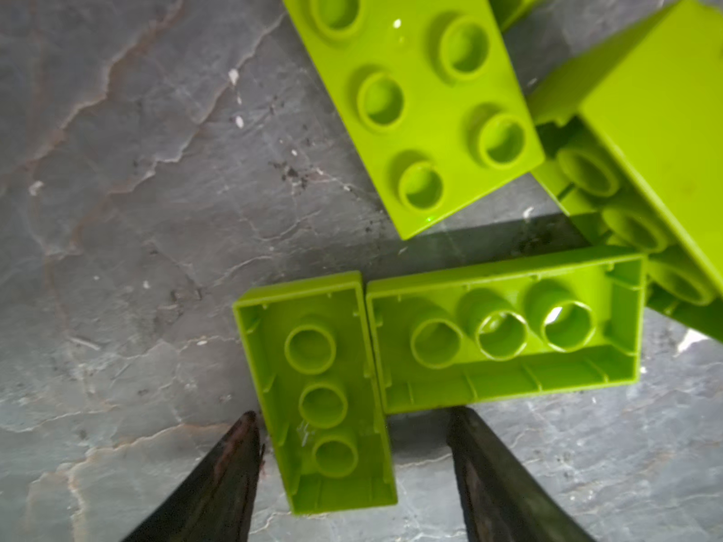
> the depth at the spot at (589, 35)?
0.069 meters from the camera.
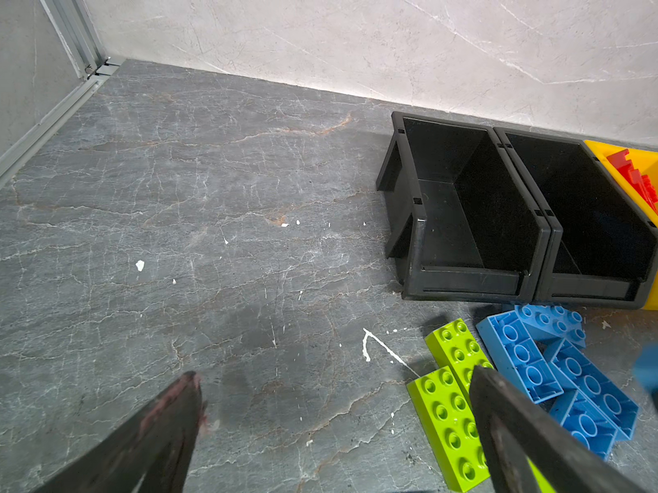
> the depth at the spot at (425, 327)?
0.251 meters from the camera.
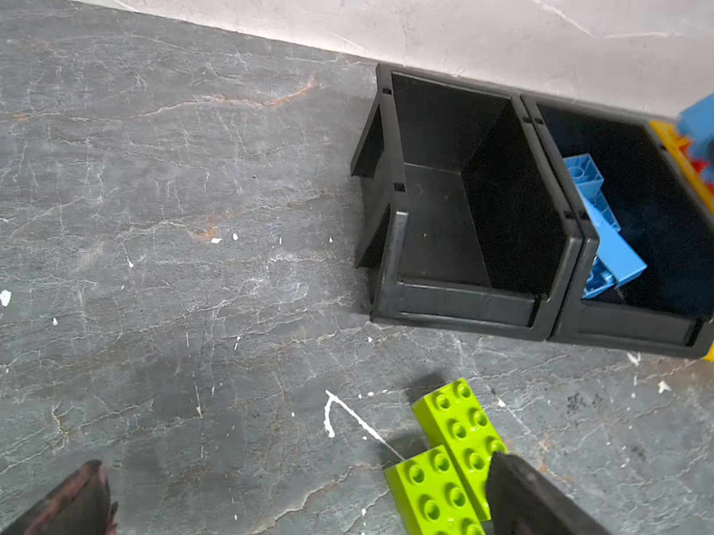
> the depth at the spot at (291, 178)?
0.323 meters from the camera.
